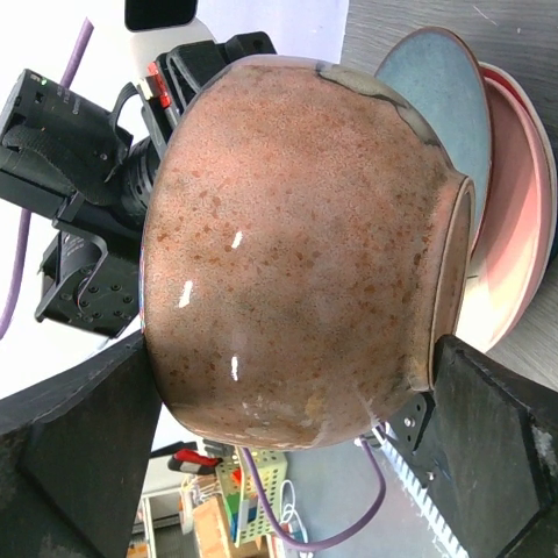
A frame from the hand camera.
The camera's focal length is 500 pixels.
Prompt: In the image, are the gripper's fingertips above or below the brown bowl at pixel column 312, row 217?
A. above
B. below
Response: B

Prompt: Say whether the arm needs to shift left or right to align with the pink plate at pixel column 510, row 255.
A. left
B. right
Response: B

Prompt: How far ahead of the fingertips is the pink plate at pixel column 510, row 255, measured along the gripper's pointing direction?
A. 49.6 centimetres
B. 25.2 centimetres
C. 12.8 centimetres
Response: C

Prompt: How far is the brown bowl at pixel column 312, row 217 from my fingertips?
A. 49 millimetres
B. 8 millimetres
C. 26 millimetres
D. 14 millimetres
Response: A

